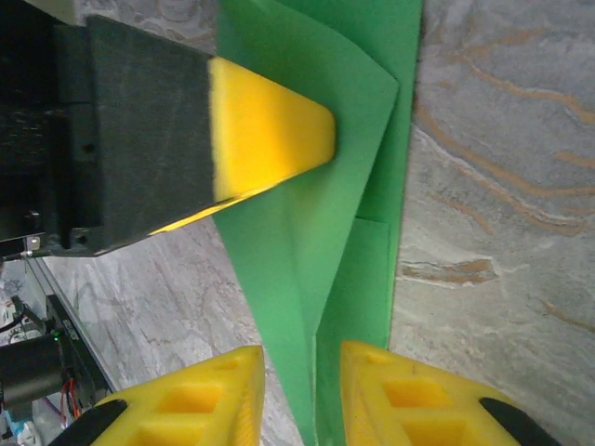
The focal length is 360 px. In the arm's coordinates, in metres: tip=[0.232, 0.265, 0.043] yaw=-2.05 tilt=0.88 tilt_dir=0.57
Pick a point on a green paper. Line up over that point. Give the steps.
Green paper: pixel (285, 236)
Going straight down, the gripper lands at: (366, 334)
Offset right in the image ~ -0.034 m
Offset up in the image ~ 0.029 m
Image right, in the arm's axes = (cos(yaw), sin(yaw)) = (cos(-2.05), sin(-2.05)) = (-0.461, -0.887)
Image up, in the arm's axes = (-sin(yaw), cos(yaw)) = (0.887, -0.461)
Move = offset right * image right + offset up * image up = -0.034 * (-0.461, -0.887) + 0.029 * (0.887, -0.461) = (0.041, 0.017) m
Goal = tip + move = (0.232, 0.265) + (0.041, 0.017) = (0.273, 0.282) m
Length of the move = sqrt(0.041**2 + 0.017**2) = 0.044 m
Lined up before moving (within 0.02 m)? 0.044 >= 0.02, so no
